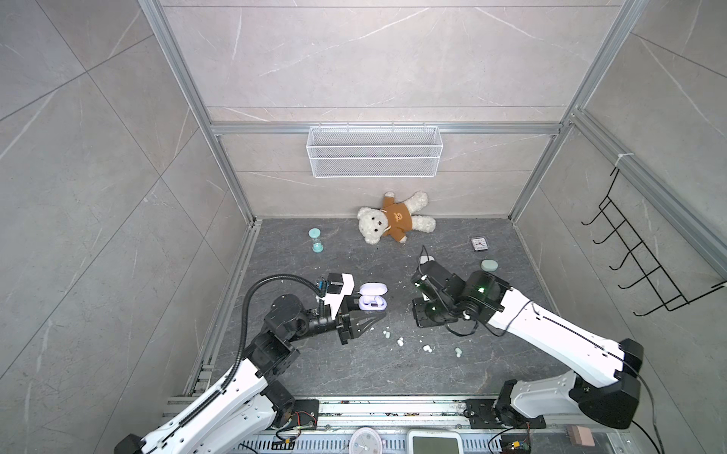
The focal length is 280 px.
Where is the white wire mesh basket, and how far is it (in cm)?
(330, 156), 102.1 cm
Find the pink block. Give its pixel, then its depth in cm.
(581, 436), 69.9 cm
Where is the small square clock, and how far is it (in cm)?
(479, 243), 111.5 cm
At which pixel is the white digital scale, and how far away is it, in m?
(431, 441), 0.676 m
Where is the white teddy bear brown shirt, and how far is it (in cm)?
(395, 219), 112.8 cm
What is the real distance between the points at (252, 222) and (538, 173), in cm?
121.5
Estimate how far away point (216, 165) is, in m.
1.014
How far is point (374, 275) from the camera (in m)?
1.047
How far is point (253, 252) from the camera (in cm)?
111.4
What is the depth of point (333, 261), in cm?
108.1
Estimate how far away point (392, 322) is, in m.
0.924
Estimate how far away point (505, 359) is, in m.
0.851
